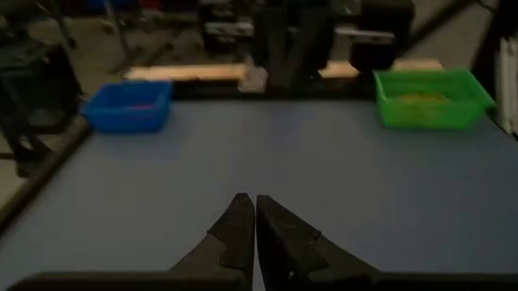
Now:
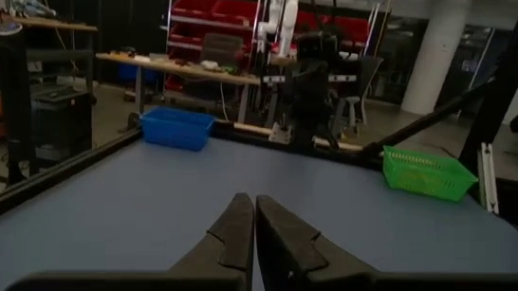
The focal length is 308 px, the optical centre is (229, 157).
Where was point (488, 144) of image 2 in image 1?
[509, 39]
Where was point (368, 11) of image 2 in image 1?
out of view
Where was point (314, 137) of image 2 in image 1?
[293, 75]
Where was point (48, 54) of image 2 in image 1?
[6, 4]
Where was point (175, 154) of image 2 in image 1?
[134, 144]
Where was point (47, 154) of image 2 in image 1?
[41, 120]
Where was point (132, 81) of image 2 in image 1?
[104, 11]
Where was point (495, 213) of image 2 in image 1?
[515, 134]
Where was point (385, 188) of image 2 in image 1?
[379, 128]
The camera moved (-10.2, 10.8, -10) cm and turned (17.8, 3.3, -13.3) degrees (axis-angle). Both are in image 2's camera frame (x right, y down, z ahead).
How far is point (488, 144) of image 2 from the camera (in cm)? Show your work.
In image 1: (509, 39)
Lens distortion: small
With the camera's turn undone = (509, 39) rotated by (-17.8, -3.3, 13.3) degrees = (477, 201)
Disparity in y = 201 - 144 = 57 px
Pixels from centre = 201 - 157 = 44 px
Depth = (focal length * move down - pixels from centre * move ahead) / disparity = (308 * 10.8 - 44 * (-10)) / 57 = (3326.4 - (-440)) / 57 = 3766.4 / 57 = 66.1 cm
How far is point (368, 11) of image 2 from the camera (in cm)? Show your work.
In image 1: out of view, so can't triangulate
Depth by eye: about 411.4 cm
